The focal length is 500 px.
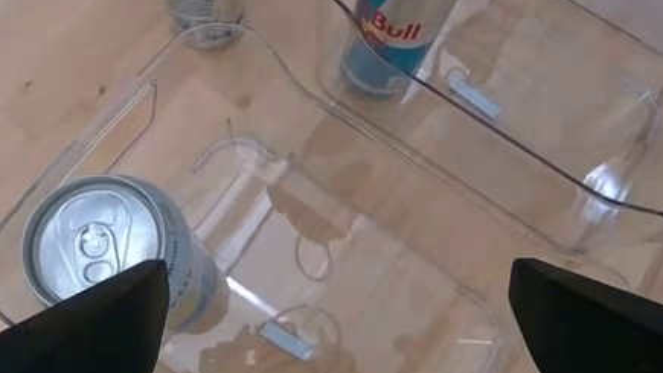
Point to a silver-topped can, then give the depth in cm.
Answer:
(96, 247), 18.4 cm

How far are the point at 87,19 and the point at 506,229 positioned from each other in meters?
0.333

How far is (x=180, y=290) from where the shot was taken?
0.655 feet

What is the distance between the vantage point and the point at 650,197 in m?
0.368

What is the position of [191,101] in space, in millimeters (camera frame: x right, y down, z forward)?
(-99, -60, 341)

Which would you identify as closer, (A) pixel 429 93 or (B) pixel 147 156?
(B) pixel 147 156

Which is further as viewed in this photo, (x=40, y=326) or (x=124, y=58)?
(x=124, y=58)

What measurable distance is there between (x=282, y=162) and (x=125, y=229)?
0.161m

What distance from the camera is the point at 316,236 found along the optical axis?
32.6 centimetres

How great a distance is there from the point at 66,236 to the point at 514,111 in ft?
1.023

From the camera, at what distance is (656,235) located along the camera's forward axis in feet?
1.180

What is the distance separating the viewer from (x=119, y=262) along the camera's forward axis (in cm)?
18.3

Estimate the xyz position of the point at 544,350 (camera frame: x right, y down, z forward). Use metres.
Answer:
(0.041, 0.032, 0.097)

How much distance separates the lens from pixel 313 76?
1.180 ft

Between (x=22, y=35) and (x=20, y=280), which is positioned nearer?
(x=20, y=280)

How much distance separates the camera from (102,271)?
181 millimetres

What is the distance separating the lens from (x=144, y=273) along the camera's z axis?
0.304ft

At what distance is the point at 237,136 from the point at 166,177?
5.5cm
